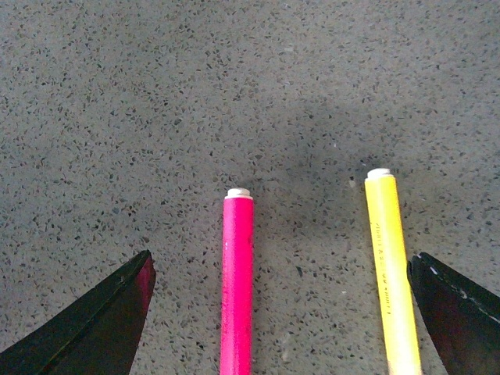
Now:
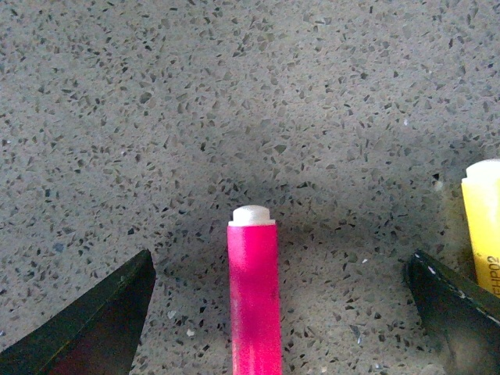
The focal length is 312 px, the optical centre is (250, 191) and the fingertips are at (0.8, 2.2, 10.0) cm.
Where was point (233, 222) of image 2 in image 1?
[227, 196]
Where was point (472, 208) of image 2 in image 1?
[369, 196]
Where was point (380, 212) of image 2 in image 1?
[317, 197]
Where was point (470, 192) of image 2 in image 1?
[368, 187]
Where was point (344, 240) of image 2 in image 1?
[294, 213]
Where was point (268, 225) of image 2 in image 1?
[249, 199]
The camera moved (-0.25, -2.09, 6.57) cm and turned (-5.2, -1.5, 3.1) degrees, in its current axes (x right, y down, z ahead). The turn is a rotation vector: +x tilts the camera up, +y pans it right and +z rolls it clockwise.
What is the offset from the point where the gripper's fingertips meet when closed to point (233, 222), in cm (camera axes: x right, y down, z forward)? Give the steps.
Same point in image 1: (227, 196)
Lens distortion: small
With the camera's turn undone = (227, 196) rotated by (5.2, 1.5, -3.1) degrees = (235, 169)
Shift in y = 169 - 222 = -53 px
Pixels from centre = 169 - 191 = -22 px
Depth = (focal length × move down - pixels from centre × move ahead) / shift = (312 × (-2.09) - (-22) × 6.57) / (-53) = (-652.08 - (-144.54)) / (-53) = -507.54 / (-53) = 9.6 cm
Right of the camera = (x - centre x) × depth / focal length = (233 - 250) × 9.6 / 312 = -0.5 cm
Down from the camera = (y - centre y) × depth / focal length = (222 - 191) × 9.6 / 312 = 1.0 cm
From the fingertips = (right, down, depth) - fingertips = (-0.5, 1.0, 9.6) - (0.8, 2.2, 10.0) = (-1.3, -1.2, -0.4) cm
Between the fingers? maybe
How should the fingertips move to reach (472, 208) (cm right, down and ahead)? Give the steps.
Same point in image 1: (369, 196)
Lens distortion: small
With the camera's turn undone = (369, 196) rotated by (5.2, 1.5, -3.1) degrees = (378, 161)
Shift in x = 378 - 472 = -94 px
Pixels from centre = 378 - 250 = 128 px
Depth = (focal length × move right - pixels from centre × move ahead) / shift = (312 × (-0.25) - 128 × 6.57) / (-94) = (-78 - 840.96) / (-94) = -918.96 / (-94) = 9.8 cm
Right of the camera = (x - centre x) × depth / focal length = (472 - 250) × 9.8 / 312 = 7.0 cm
Down from the camera = (y - centre y) × depth / focal length = (208 - 191) × 9.8 / 312 = 0.5 cm
From the fingertips = (right, down, depth) - fingertips = (7.0, 0.5, 9.8) - (0.8, 2.2, 10.0) = (6.2, -1.7, -0.2) cm
Between the fingers? no
